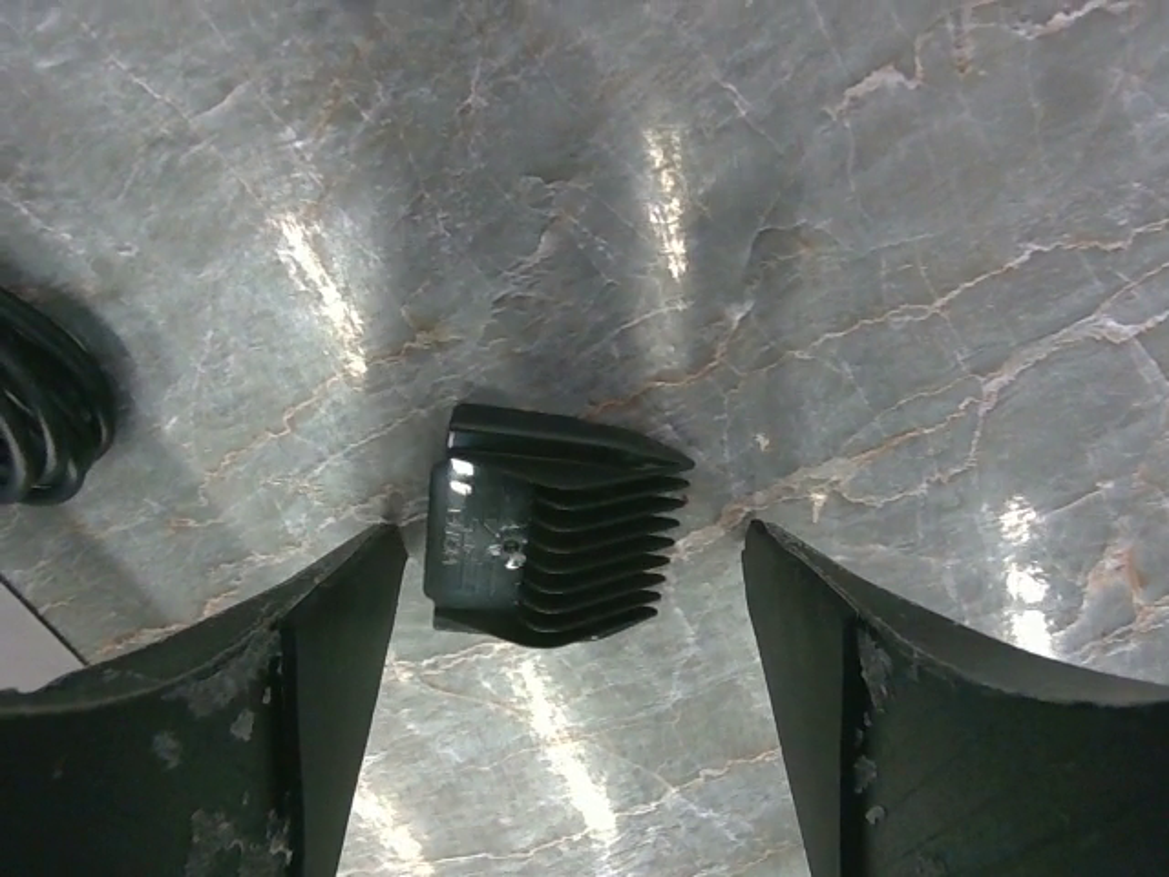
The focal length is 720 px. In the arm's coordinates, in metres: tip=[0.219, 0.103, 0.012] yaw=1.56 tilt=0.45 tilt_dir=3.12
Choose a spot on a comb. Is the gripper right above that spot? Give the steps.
Comb: at (550, 530)
Going straight down, the gripper lands at: (572, 540)
Offset right in the image ~ -0.004 m
Offset up in the image ~ 0.007 m
Image right, in the arm's axes = (cos(yaw), sin(yaw)) = (cos(1.56), sin(1.56)) = (0.011, 1.000)
Image up, in the arm's axes = (-sin(yaw), cos(yaw)) = (-1.000, 0.011)
Move = offset right * image right + offset up * image up = -0.004 * (0.011, 1.000) + 0.007 * (-1.000, 0.011) = (-0.007, -0.004) m
Target = tip + move = (0.219, 0.103) + (-0.007, -0.004) = (0.212, 0.099) m
Distance to move = sqrt((-0.007)**2 + (-0.004)**2) = 0.008 m
Lined up (within 0.02 m)? 0.008 < 0.02, so yes
